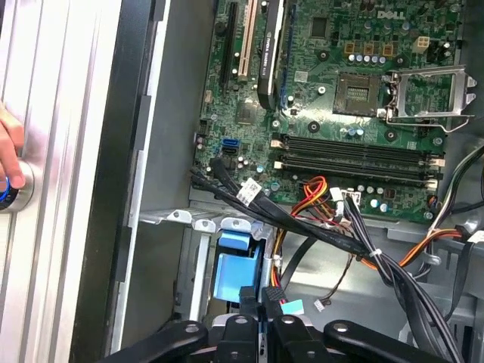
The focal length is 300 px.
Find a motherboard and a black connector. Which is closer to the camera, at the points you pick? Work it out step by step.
Motherboard: pixel (340, 91), depth ≈ 30.3 cm
Black connector: pixel (220, 171), depth ≈ 26.3 cm
Comparison: 26.3 < 30.3
Answer: black connector
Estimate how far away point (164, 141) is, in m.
0.23
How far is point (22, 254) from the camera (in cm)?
37.6
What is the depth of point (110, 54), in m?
0.37
